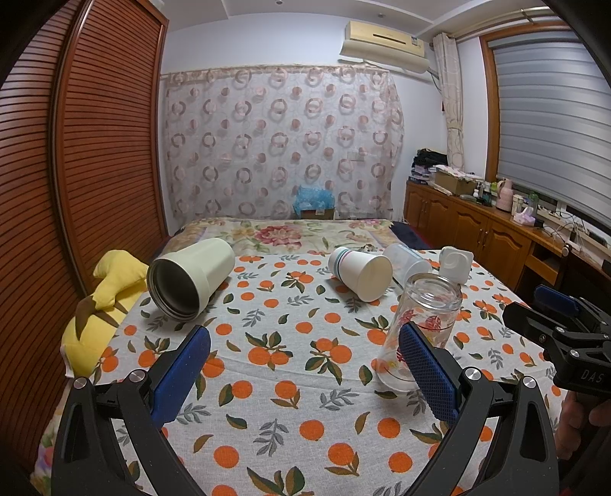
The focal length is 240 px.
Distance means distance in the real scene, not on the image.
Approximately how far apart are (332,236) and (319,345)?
1098 millimetres

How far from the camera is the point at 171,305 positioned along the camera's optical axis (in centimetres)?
29.0

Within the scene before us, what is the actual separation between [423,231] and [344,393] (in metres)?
2.108

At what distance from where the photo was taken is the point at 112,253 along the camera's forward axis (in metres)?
0.487

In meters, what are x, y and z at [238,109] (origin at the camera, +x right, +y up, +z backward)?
(-0.591, 1.338, -1.729)

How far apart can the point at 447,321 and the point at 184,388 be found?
0.592 feet

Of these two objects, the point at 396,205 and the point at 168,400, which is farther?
the point at 396,205

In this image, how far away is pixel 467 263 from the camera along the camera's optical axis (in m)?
0.356

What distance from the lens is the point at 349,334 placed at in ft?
0.891

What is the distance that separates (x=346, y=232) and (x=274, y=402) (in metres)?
1.270

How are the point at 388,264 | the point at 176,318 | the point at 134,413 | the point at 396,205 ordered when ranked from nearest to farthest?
the point at 134,413 → the point at 176,318 → the point at 388,264 → the point at 396,205

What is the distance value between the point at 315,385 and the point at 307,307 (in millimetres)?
128

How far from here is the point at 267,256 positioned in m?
0.460

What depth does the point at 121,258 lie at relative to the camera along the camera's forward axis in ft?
1.559

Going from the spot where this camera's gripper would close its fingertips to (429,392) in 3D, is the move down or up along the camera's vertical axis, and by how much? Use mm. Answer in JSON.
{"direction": "down", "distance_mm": 17}

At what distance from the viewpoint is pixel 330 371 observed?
0.724ft

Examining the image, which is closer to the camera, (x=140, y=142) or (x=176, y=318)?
(x=176, y=318)

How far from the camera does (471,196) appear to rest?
1.464 meters

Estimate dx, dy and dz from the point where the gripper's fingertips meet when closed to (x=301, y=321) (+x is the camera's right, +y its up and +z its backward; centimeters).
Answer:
(-0.4, -4.5, -16.3)

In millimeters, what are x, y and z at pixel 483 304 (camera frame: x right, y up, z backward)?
(302, -76, -309)

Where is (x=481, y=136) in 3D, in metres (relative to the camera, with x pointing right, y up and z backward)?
(1.551, 1.082, -1.418)

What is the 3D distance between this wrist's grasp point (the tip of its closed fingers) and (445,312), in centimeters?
11.0

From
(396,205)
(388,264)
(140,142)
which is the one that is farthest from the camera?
(396,205)

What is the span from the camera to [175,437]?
136mm

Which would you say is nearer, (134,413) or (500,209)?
(134,413)

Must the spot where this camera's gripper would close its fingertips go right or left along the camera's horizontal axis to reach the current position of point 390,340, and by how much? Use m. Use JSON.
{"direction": "right", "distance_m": 0.076}

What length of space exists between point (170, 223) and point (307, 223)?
1493 millimetres
